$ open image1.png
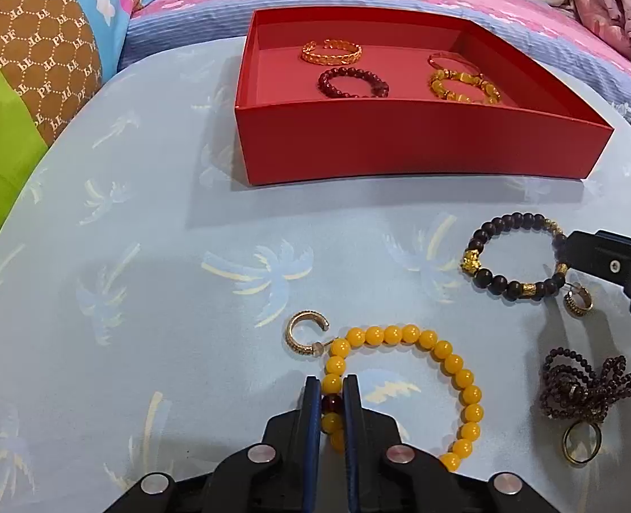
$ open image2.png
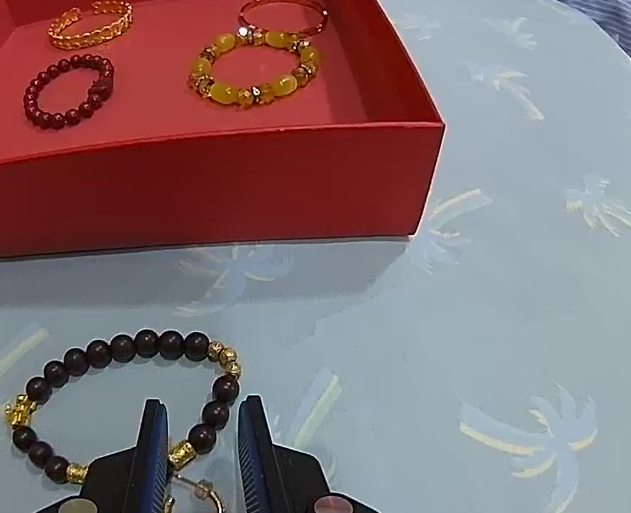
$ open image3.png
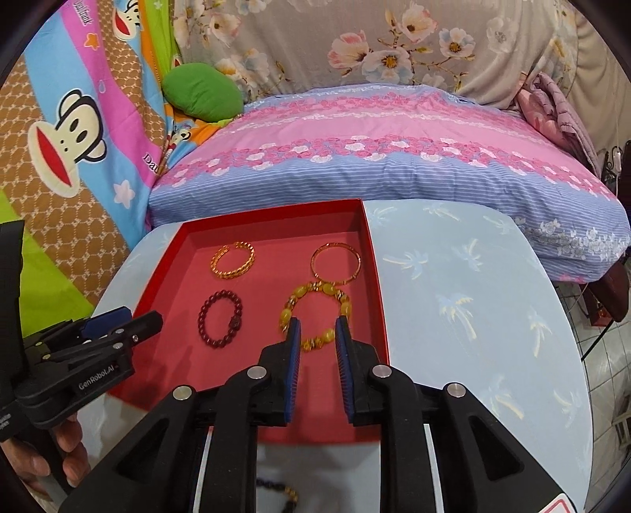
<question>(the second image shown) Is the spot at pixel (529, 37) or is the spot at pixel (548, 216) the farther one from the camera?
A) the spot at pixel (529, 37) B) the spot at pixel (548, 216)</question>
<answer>A)</answer>
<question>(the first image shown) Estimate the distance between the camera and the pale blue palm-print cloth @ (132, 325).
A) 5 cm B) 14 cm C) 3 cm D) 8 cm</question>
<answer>B)</answer>
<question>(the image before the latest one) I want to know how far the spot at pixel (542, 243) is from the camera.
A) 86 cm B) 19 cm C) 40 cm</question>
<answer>B)</answer>
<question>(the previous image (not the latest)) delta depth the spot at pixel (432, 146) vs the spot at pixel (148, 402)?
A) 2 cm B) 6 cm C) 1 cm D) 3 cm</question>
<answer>D)</answer>
